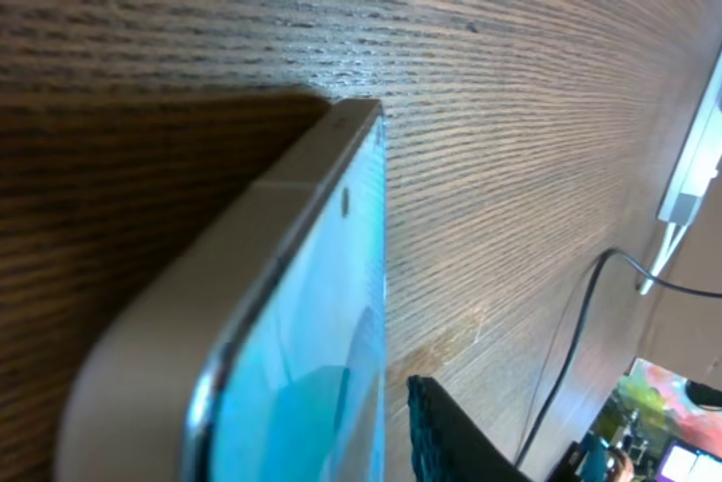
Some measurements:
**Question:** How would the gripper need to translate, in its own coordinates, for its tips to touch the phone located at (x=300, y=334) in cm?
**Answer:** 0.8 centimeters left / 3.5 centimeters up / 2.3 centimeters back

